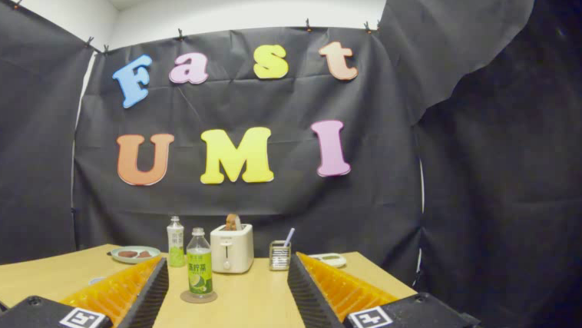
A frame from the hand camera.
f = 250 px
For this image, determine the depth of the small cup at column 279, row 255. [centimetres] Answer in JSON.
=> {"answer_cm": 80.4}
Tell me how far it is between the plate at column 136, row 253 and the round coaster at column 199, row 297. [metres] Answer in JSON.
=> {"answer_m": 0.456}
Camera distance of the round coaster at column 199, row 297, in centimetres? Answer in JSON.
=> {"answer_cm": 51.1}
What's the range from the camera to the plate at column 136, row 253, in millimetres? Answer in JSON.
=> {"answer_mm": 771}
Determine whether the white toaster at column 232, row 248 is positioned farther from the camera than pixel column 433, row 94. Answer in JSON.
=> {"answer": false}
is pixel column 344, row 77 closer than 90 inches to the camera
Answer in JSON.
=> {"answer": true}
